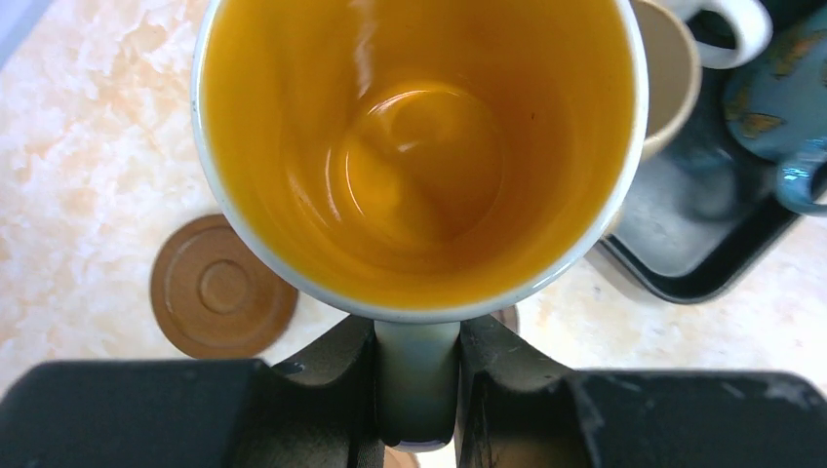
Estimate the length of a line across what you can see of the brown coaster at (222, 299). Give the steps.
Actual span ~ 10.7 cm
Edge pixels: (164, 245), (265, 348)
Span in pixels = sqrt((265 - 164)**2 + (348 - 245)**2) = 144 px
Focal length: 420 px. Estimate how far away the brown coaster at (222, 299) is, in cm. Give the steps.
Depth = focal length * actual span / span in pixels = 420 * 10.7 / 144 = 31.2 cm
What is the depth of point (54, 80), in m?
0.33
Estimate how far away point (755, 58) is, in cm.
26.7
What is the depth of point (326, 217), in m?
0.12
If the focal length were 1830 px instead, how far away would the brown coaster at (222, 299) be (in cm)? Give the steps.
Depth = focal length * actual span / span in pixels = 1830 * 10.7 / 144 = 136.0 cm
